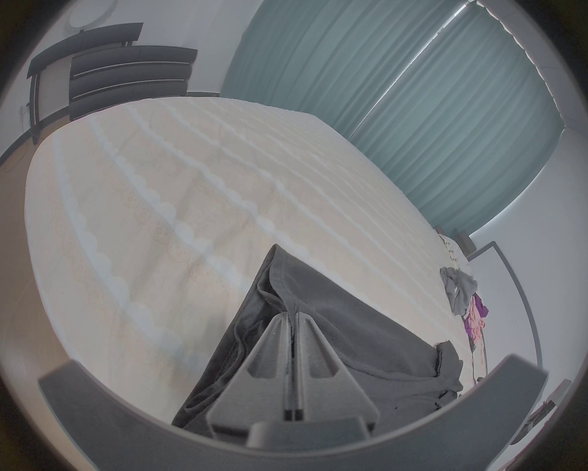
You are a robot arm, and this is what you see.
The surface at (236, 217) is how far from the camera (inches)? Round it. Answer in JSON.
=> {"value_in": 7}
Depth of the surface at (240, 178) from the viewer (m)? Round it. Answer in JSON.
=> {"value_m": 0.22}
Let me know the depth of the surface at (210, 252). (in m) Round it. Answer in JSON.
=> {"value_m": 0.14}
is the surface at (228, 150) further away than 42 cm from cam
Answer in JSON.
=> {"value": false}
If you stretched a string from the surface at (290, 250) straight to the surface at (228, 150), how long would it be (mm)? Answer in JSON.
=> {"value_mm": 205}
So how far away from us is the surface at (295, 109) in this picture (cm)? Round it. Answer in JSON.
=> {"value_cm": 139}
